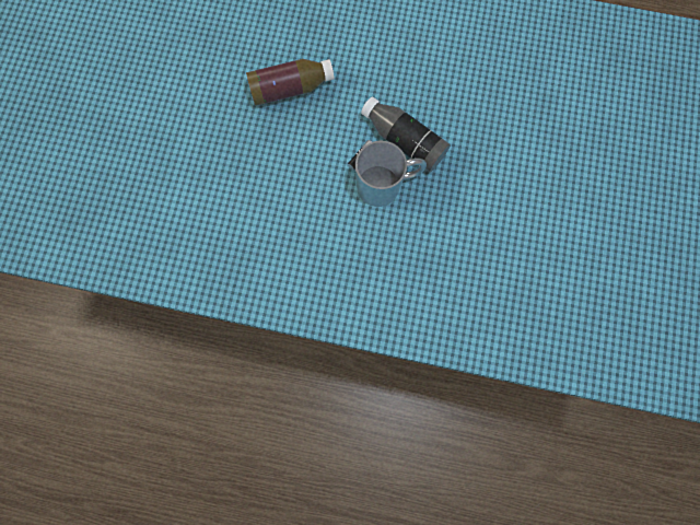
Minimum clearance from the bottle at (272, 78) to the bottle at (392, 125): 6.9 centimetres
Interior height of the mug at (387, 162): 7.7 centimetres
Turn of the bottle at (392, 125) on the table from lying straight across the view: 39°
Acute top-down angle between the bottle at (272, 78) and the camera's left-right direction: 16°
